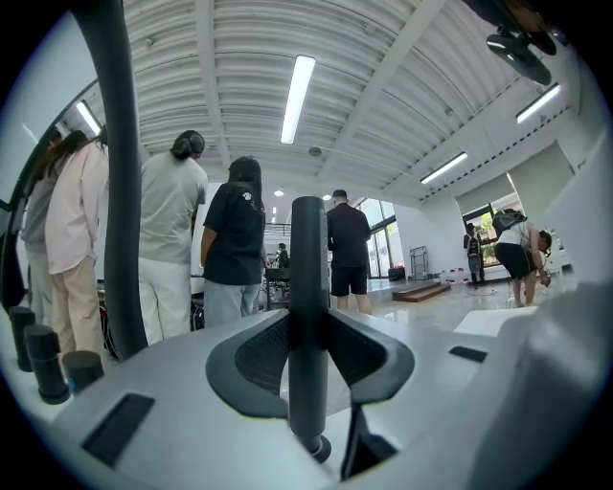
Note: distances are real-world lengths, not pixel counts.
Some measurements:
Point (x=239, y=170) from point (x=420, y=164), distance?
Approximately 3.45 metres.
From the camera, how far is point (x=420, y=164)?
Approximately 2.36 metres.
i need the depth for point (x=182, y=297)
Approximately 0.52 metres.
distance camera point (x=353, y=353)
Approximately 0.07 metres.
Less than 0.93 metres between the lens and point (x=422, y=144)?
No.
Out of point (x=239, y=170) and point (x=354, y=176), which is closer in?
Point (x=239, y=170).
